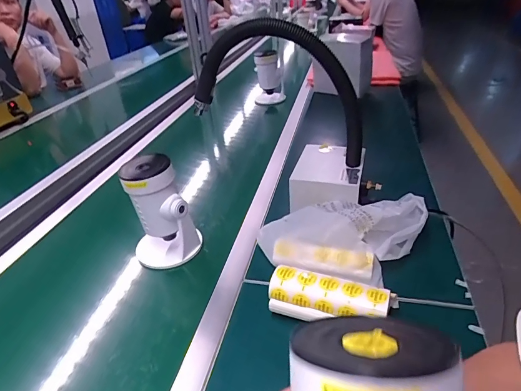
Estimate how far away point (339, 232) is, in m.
0.568
